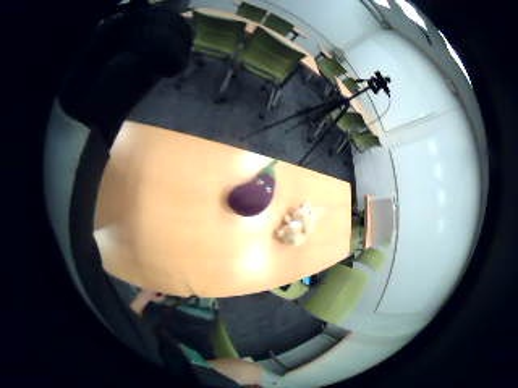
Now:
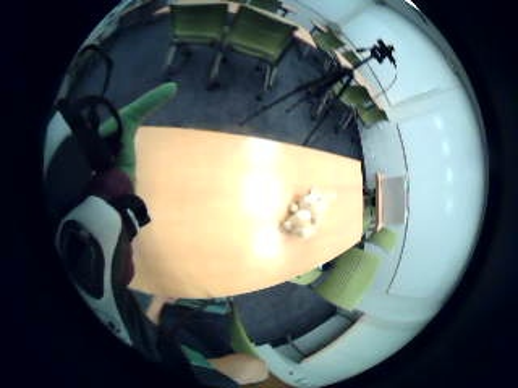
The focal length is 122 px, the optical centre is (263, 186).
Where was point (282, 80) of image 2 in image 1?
[285, 102]
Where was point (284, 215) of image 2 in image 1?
[277, 225]
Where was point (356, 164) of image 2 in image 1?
[347, 185]
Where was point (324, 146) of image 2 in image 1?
[318, 167]
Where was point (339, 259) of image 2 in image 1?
[326, 274]
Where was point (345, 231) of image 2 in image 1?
[334, 244]
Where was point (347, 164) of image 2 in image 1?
[338, 184]
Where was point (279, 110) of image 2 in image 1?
[279, 130]
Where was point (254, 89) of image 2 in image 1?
[258, 108]
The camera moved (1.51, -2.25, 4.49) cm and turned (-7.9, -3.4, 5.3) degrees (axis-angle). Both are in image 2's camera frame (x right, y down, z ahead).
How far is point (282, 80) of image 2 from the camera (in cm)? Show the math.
Match in image 1: (285, 102)
Lens distortion: too large to triangulate
Depth ~ 132.0 cm
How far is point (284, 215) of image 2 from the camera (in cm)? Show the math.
Match in image 1: (277, 225)
Lens distortion: small
Corrected for the turn = (277, 225) rotated by (7.9, 3.4, -5.3) degrees = (287, 206)
Disparity in y = 206 - 215 = -9 px, too small to triangulate
Depth ~ 35.2 cm
